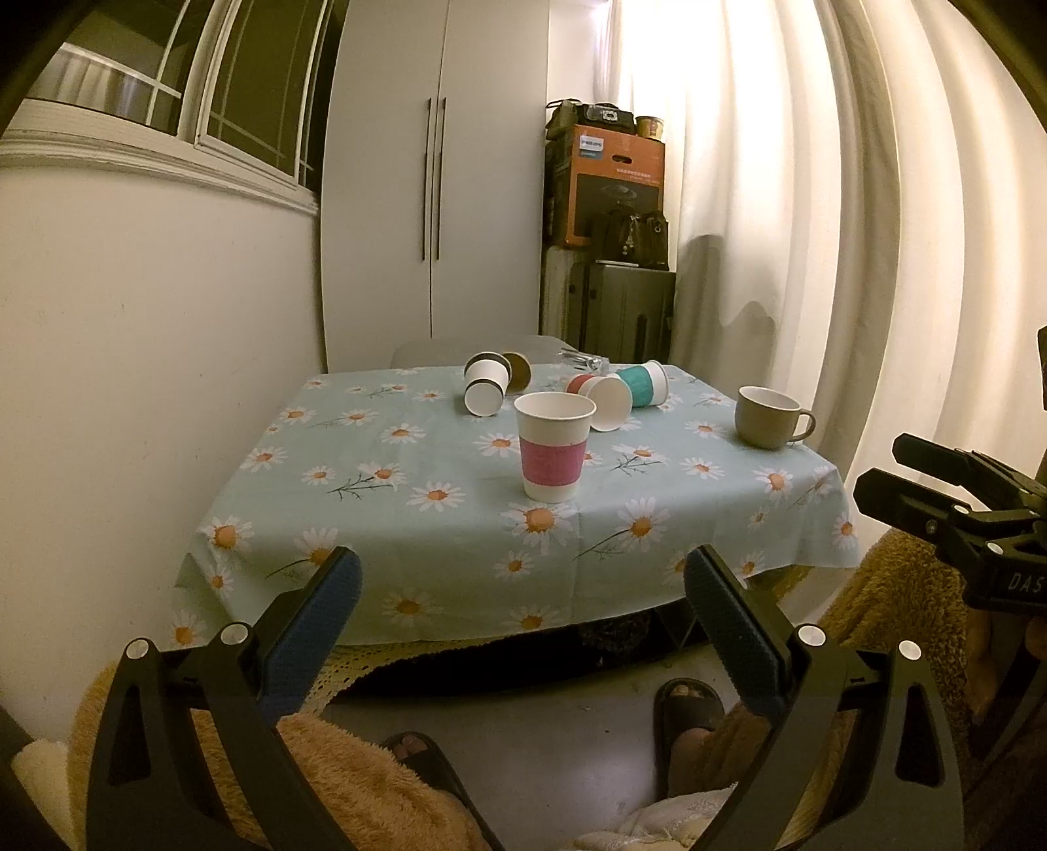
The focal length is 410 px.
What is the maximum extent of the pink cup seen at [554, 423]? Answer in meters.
0.109
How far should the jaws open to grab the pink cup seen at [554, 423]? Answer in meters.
0.059
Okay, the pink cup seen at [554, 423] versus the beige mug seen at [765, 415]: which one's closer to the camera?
pink cup
